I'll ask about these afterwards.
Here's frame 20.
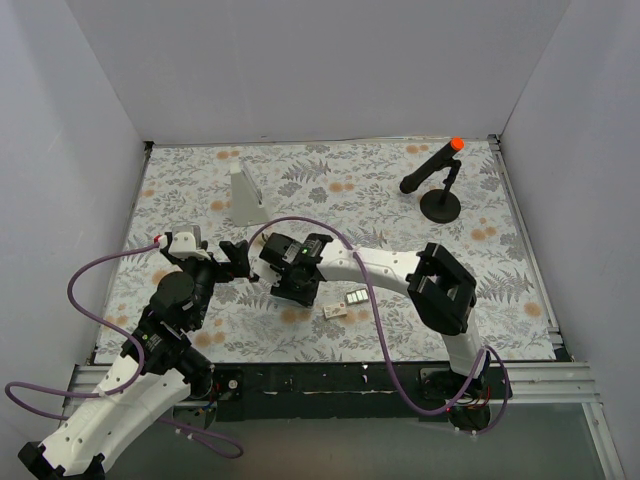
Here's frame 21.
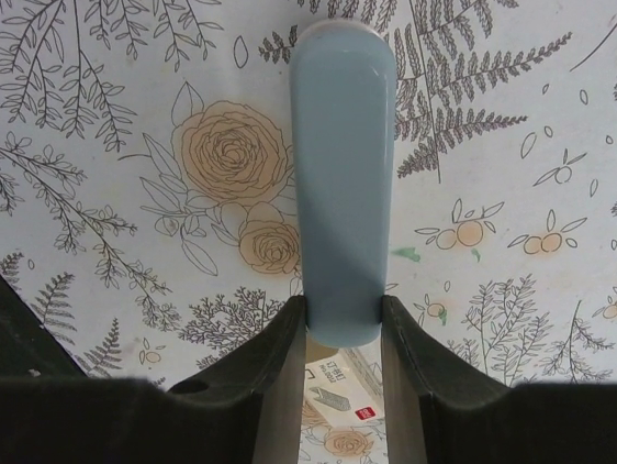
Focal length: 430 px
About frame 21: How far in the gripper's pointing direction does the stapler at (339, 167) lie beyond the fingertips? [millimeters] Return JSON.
{"result_mm": 13}

